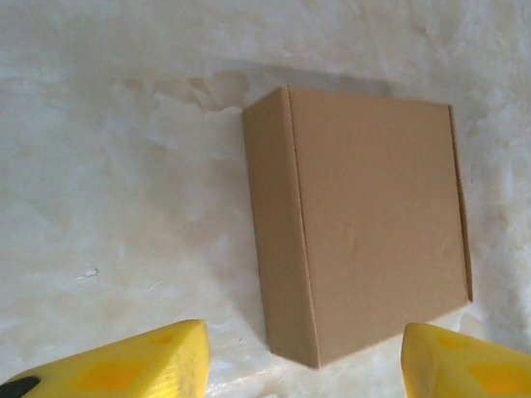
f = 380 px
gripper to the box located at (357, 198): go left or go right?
right
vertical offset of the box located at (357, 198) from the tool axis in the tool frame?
down: 0.025 m
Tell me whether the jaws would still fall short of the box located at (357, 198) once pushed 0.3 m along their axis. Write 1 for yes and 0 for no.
0
